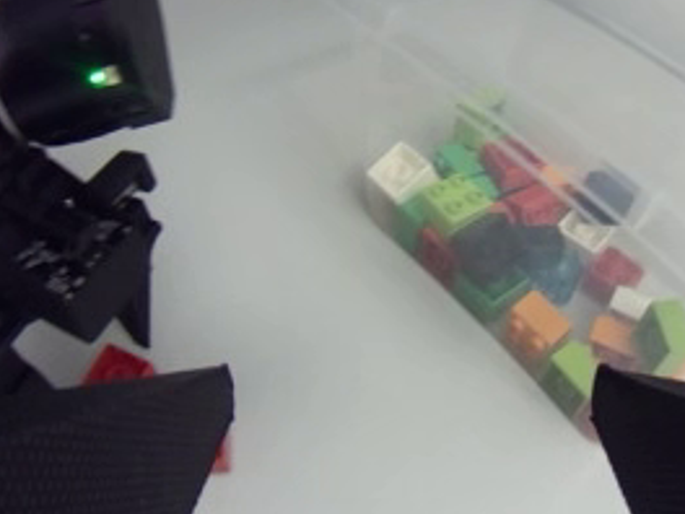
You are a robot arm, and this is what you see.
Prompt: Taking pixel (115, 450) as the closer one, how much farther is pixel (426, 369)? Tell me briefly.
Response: Approximately 26.5 cm.

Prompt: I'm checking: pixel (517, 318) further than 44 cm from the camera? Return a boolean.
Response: false

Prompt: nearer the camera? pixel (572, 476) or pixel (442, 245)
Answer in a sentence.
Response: It's pixel (572, 476).

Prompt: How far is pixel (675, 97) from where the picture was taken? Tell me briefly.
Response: Approximately 30.9 cm.

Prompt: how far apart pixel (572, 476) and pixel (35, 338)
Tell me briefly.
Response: Somewhere around 33.2 cm.

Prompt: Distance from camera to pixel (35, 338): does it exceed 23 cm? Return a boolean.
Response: true

